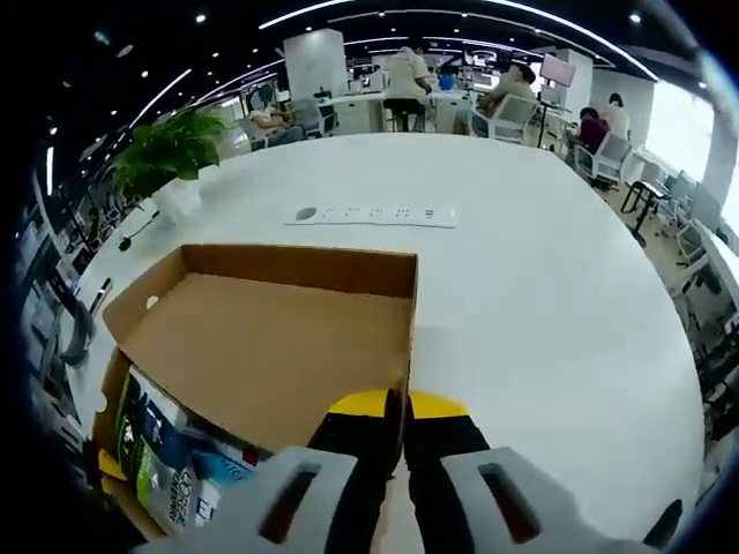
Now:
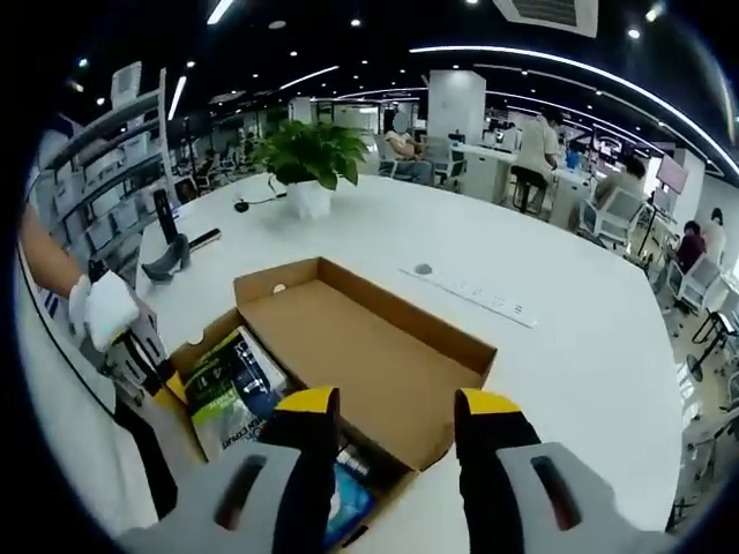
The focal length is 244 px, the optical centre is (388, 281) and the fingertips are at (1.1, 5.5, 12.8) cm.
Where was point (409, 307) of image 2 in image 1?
[295, 252]
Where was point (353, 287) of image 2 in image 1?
[230, 262]
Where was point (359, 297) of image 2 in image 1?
[240, 270]
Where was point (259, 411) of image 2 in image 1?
[171, 461]
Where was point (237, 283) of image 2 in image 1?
[105, 315]
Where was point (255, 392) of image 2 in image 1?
[161, 439]
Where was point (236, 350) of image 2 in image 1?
[132, 396]
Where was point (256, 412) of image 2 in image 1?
[170, 464]
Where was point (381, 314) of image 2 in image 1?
[271, 278]
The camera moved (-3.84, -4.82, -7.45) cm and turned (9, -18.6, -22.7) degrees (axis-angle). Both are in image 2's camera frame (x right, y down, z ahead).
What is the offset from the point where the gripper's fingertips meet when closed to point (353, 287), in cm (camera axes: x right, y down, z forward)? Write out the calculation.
In image 1: (230, 262)
Lens distortion: too large to triangulate
Depth by eye ~ 35.4 cm
Right of the camera = (x - centre x) * depth / focal length = (353 - 388) * 35.4 / 244 = -5.1 cm
Down from the camera = (y - centre y) * depth / focal length = (287 - 281) * 35.4 / 244 = 0.9 cm
Offset = (right, down, depth) - fingertips = (-5.1, 0.9, 35.4) - (1.1, 5.5, 12.8) = (-6.2, -4.6, 22.6) cm
Between the fingers? no
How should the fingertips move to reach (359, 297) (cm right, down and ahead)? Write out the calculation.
In image 1: (240, 270)
Lens distortion: too large to triangulate
Depth by eye ~ 35.0 cm
Right of the camera = (x - centre x) * depth / focal length = (359 - 388) * 35.0 / 244 = -4.2 cm
Down from the camera = (y - centre y) * depth / focal length = (297 - 281) * 35.0 / 244 = 2.3 cm
Offset = (right, down, depth) - fingertips = (-4.2, 2.3, 35.0) - (1.1, 5.5, 12.8) = (-5.3, -3.2, 22.2) cm
Between the fingers? no
